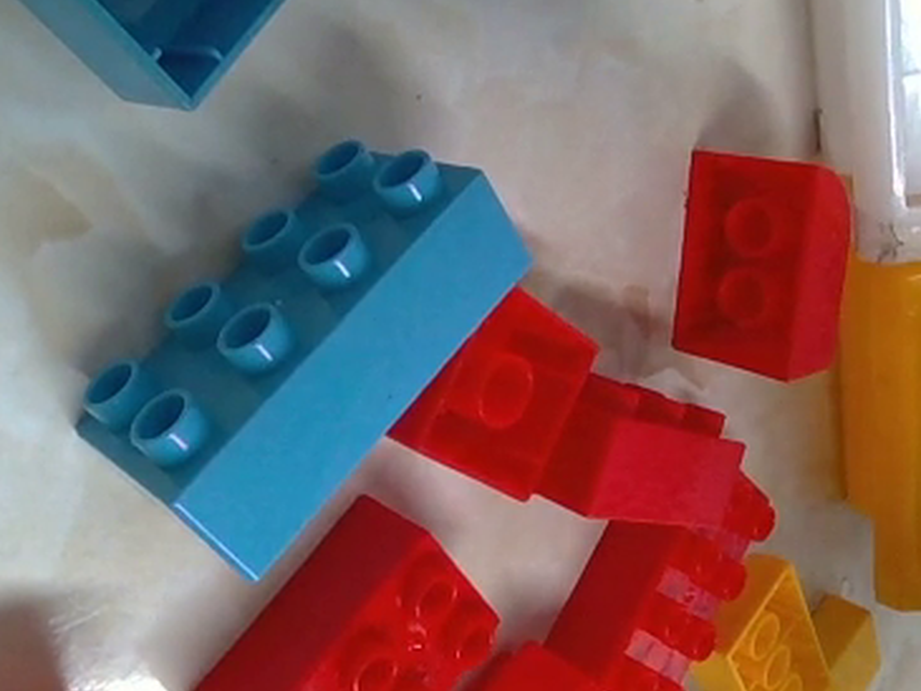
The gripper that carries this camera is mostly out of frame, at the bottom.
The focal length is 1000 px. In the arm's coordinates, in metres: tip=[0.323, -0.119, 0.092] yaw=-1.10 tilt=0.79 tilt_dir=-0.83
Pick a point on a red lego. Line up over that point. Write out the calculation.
Red lego: at (339, 677)
Spot straight below the gripper: (218, 524)
Error right in the picture ~ 0.027 m
Error up in the picture ~ -0.040 m
Picture right, in the arm's axes = (cos(yaw), sin(yaw)) = (cos(-1.10), sin(-1.10)) = (0.454, -0.891)
Picture up, in the arm's axes = (-sin(yaw), cos(yaw)) = (0.891, 0.454)
Move = error right * picture right + error up * picture up = 0.027 * (0.454, -0.891) + (-0.040) * (0.891, 0.454) = (-0.023, -0.042) m
Goal = tip + move = (0.323, -0.119) + (-0.023, -0.042) = (0.300, -0.161) m
Distance to move = sqrt((-0.023)**2 + (-0.042)**2) = 0.048 m
Already lined up (within 0.02 m)? 0.048 >= 0.02, so no
